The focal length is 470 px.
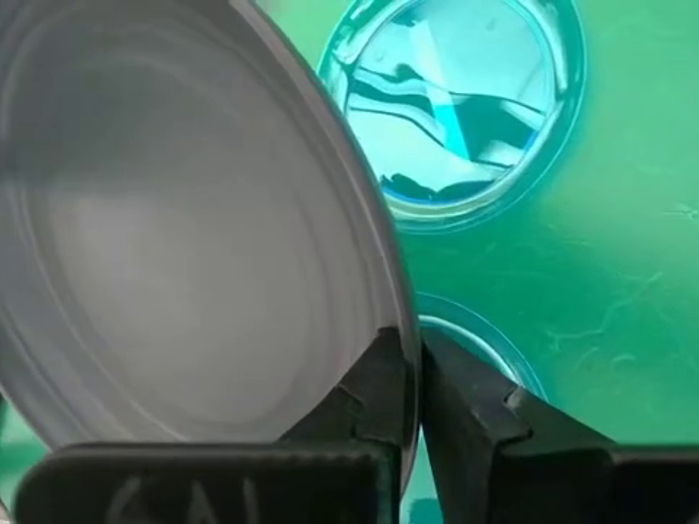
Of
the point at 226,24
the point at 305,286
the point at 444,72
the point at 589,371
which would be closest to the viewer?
the point at 226,24

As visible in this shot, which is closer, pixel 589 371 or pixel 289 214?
pixel 289 214

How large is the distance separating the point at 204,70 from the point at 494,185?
17.7 centimetres

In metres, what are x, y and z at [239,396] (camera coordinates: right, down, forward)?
(-0.036, 0.045, 0.157)

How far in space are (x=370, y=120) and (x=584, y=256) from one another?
15.1 cm

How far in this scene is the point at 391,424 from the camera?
0.063 meters

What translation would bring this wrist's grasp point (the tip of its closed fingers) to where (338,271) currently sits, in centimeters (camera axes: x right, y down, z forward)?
(-1.6, -1.7, 1.5)

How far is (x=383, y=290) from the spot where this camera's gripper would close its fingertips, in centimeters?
1.4

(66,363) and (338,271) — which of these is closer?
(338,271)

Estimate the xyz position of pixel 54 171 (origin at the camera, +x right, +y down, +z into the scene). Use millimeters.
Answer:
(-103, -32, 167)

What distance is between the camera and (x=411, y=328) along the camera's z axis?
98 millimetres

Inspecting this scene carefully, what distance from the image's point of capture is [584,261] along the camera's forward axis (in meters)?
0.229

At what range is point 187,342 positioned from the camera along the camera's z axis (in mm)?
164

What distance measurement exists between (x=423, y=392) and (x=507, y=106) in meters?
0.204

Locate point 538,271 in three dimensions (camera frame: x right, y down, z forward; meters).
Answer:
(0.097, 0.005, 0.241)

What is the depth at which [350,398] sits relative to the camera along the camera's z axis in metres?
0.071

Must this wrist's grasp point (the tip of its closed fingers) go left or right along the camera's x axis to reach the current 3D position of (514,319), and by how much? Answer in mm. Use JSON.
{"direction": "right", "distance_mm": 74}

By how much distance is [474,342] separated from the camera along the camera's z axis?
0.846ft

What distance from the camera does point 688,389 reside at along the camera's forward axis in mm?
204

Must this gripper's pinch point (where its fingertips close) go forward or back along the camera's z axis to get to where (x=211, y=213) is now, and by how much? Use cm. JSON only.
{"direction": "forward", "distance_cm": 3.3}

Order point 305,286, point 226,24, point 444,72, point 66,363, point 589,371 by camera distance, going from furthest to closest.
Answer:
point 444,72, point 589,371, point 66,363, point 305,286, point 226,24

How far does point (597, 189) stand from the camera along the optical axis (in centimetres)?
22.7

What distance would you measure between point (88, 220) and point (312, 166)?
100 mm

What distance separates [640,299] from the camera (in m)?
0.215

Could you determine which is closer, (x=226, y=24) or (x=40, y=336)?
(x=226, y=24)

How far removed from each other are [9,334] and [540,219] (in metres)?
0.244
